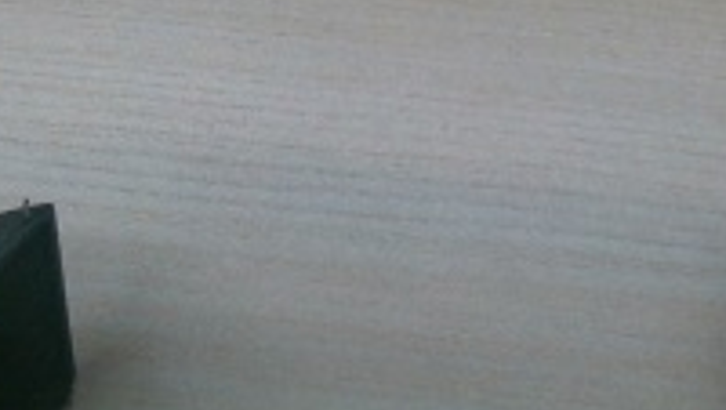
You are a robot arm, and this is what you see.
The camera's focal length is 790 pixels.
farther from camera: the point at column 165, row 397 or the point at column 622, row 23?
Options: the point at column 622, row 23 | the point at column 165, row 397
the point at column 622, row 23
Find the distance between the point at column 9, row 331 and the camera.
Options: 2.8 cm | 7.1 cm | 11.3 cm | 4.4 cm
7.1 cm
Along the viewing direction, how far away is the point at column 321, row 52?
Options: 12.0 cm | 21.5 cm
12.0 cm
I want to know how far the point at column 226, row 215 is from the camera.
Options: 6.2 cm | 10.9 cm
10.9 cm
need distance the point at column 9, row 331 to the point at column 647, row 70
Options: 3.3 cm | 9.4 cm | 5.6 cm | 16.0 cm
9.4 cm
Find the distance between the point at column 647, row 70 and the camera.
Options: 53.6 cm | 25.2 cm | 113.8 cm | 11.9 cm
11.9 cm
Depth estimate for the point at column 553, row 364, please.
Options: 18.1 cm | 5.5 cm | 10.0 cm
10.0 cm
